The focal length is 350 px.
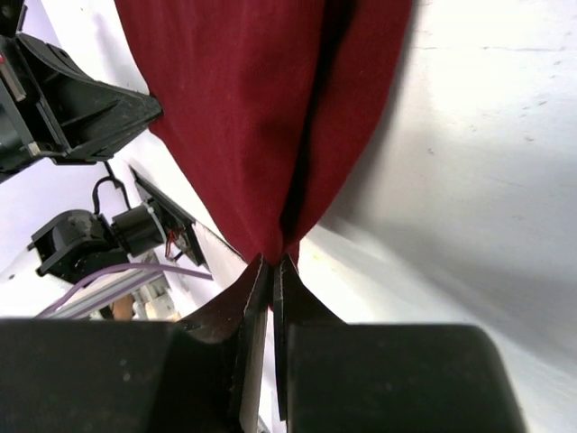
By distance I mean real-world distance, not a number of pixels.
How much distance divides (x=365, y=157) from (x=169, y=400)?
122 mm

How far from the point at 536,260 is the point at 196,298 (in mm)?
597

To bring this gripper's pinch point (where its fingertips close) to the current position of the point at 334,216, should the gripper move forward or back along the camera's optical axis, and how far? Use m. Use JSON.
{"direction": "forward", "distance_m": 0.024}

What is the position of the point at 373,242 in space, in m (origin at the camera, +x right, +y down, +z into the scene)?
(0.038, 0.009, 0.157)

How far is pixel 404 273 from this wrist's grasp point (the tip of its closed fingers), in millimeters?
56

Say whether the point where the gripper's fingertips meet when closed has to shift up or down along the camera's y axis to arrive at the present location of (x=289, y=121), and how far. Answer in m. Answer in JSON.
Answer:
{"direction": "up", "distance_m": 0.052}

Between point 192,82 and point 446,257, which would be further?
point 192,82

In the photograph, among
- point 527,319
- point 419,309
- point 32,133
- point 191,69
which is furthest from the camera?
point 32,133

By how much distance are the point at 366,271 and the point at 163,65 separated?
18.7cm

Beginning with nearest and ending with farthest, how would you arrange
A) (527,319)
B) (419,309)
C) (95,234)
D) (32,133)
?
(527,319) → (419,309) → (32,133) → (95,234)

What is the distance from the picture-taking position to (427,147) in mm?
114

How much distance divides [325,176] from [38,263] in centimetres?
41.1

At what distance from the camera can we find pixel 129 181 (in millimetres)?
620

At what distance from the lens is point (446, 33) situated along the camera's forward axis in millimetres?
94

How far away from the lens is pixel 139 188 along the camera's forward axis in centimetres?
55.5

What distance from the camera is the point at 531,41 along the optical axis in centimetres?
8.0

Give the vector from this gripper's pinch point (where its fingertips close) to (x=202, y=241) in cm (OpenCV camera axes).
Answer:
(-8.9, 0.5, 24.0)

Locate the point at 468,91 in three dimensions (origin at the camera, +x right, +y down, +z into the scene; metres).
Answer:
(0.049, -0.036, 0.096)

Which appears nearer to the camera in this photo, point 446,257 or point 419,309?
point 446,257

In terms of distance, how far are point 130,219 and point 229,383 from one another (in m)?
0.451

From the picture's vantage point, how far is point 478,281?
0.397 feet

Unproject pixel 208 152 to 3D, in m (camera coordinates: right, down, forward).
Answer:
(-0.049, -0.043, 0.218)

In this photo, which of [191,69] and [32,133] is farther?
[32,133]

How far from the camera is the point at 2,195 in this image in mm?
627

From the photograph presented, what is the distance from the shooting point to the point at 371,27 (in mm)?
102

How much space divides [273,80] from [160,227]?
1.281ft

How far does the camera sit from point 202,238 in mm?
384
